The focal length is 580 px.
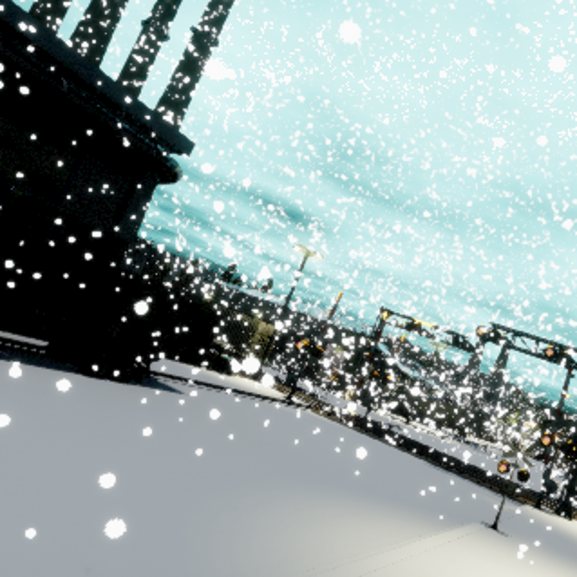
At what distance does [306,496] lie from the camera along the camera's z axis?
14720 millimetres

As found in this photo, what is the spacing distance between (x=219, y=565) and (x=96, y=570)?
76.2 inches

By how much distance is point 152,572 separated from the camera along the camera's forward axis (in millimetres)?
7890

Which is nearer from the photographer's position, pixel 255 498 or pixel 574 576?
pixel 255 498

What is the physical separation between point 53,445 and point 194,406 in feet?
36.2

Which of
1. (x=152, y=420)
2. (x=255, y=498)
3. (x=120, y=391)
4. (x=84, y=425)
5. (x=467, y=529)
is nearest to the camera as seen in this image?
(x=255, y=498)

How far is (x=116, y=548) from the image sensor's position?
27.2 ft

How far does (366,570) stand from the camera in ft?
31.6

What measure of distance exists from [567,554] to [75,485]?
1584cm

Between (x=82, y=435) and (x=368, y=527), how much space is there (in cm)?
680

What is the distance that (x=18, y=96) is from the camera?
24661mm

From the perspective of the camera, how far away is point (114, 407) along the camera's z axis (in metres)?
17.5

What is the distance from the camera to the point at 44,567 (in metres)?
7.22

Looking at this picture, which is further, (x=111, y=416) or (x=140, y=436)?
(x=111, y=416)

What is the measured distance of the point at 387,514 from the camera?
1582cm

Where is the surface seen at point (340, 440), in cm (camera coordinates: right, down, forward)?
(261, 706, 2630)

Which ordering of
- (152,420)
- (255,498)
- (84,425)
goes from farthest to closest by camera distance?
(152,420) → (84,425) → (255,498)

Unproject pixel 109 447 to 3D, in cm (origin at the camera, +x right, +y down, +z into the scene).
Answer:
(-361, 345, 1318)

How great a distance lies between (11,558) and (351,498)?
10.8 m

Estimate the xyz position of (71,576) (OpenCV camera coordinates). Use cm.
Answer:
(-240, 336, 720)

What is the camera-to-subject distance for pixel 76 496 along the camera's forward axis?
9757 mm

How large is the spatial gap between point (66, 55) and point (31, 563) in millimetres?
21460
